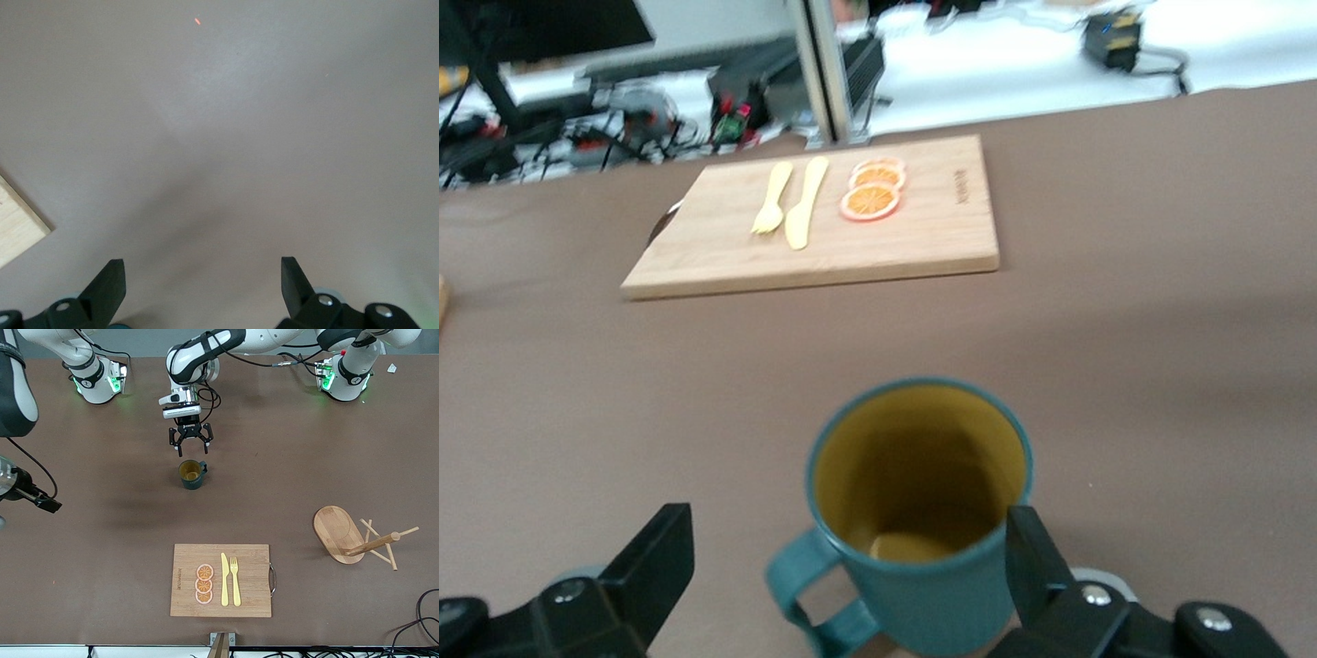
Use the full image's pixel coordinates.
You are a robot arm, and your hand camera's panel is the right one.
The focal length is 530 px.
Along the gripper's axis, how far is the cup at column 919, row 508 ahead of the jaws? 10.5 cm.
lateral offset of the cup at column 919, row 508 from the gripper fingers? 2.9 cm to the right.
